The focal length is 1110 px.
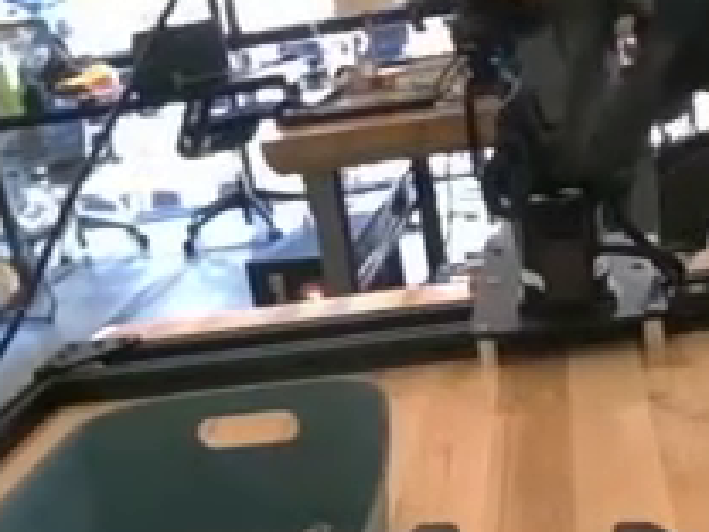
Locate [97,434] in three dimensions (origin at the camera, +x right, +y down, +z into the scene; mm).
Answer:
(-116, 77, 506)

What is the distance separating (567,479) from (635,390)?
4.47 inches

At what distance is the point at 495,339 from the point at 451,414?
0.297 ft

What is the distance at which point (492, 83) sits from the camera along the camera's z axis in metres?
0.689

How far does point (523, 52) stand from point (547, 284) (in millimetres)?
234

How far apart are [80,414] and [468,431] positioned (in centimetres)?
29.5

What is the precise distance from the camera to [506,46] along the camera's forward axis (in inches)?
20.78

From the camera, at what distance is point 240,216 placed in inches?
183.54

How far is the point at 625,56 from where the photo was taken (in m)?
0.495

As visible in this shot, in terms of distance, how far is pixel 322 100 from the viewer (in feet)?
7.477

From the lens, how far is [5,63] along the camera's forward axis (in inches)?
167.91

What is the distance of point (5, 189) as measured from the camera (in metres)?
4.356

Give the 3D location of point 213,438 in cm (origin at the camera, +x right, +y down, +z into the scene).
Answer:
(-7.1, 8.8, 56.3)

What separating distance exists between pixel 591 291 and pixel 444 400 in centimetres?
12.7

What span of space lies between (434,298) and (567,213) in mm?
149

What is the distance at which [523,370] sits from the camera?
699mm

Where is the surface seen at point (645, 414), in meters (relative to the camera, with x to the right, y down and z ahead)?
(0.162, 0.082, 0.597)

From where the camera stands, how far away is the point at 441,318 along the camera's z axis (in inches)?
30.83
